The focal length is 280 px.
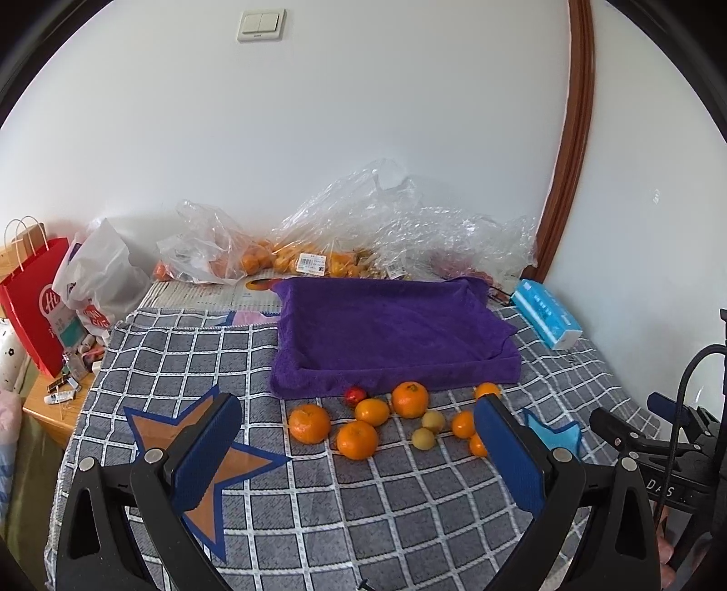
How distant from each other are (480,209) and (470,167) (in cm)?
11.2

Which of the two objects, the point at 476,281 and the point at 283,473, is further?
the point at 476,281

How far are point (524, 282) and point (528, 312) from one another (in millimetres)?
62

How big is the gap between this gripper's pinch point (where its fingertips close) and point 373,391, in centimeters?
19.5

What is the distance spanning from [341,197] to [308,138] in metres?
0.149

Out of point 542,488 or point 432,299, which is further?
point 432,299

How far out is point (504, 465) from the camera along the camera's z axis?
77 mm

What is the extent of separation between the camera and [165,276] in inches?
17.07

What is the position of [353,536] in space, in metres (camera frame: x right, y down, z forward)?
(-0.004, 0.190, 0.184)

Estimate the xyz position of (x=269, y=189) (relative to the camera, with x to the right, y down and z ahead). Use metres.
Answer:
(-0.182, -0.259, 0.512)

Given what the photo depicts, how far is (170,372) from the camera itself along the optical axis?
295 millimetres

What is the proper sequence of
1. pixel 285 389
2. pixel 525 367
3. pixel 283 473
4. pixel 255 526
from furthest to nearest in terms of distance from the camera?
pixel 525 367, pixel 285 389, pixel 283 473, pixel 255 526

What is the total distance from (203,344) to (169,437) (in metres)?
0.150

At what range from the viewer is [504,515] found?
20.4 centimetres

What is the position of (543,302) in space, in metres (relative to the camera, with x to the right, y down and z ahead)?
(0.364, -0.026, 0.461)

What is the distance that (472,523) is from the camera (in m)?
0.199

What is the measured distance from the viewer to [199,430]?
0.246 ft

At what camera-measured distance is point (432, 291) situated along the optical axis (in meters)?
0.503

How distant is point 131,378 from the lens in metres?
0.264

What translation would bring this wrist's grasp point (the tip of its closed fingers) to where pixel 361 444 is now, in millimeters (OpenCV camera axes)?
(3, 88, 115)

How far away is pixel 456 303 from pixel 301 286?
11.13 inches

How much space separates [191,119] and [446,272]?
2.048ft

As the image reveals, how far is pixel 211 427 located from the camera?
79 millimetres

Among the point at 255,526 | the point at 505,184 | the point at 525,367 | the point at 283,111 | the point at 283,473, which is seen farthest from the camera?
the point at 505,184

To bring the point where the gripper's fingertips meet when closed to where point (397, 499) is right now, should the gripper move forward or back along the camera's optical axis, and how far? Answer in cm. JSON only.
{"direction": "forward", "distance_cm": 8.8}

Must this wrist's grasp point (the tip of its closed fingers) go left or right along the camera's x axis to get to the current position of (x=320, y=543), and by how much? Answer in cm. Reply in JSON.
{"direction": "left", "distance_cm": 3.2}
